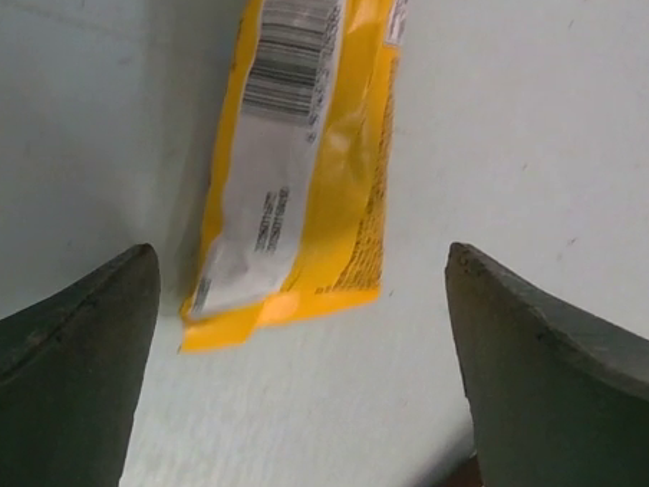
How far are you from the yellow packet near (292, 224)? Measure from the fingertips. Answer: That's about 0.008 m.
